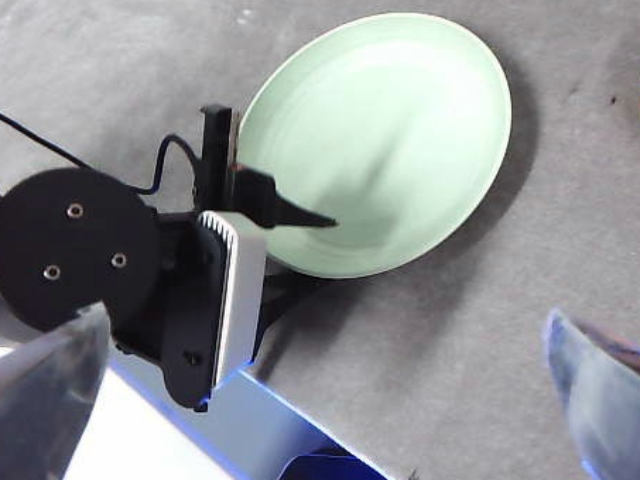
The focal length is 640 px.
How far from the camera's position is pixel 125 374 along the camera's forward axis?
46.0cm

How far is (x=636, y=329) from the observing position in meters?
0.326

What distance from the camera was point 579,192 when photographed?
1.202 ft

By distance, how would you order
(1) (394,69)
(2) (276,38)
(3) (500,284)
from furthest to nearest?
1. (2) (276,38)
2. (1) (394,69)
3. (3) (500,284)

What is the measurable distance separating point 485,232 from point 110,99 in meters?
0.385

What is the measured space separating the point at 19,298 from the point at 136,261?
0.040 metres

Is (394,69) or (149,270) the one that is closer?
(149,270)

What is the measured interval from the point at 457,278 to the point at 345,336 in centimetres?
7.7

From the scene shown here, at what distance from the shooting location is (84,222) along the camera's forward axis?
22.8 cm

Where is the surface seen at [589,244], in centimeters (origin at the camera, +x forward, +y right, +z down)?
(35.3, 15.0, 0.3)

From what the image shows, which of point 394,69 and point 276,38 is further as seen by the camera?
point 276,38

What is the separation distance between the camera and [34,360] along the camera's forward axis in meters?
0.105

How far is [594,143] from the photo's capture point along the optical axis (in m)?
0.374

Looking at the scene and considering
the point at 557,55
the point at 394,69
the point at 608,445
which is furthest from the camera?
the point at 394,69

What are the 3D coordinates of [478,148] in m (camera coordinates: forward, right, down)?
(0.399, 0.100, -0.058)

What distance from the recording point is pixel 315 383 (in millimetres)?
394

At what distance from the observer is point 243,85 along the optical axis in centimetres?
52.5

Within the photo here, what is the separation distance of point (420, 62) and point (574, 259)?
0.178 meters

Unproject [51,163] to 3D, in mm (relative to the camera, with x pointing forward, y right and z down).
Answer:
(596, -249, -72)

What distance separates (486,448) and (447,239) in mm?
123

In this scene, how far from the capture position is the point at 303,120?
0.482 m

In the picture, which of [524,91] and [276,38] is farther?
[276,38]

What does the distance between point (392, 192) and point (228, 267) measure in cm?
20.1
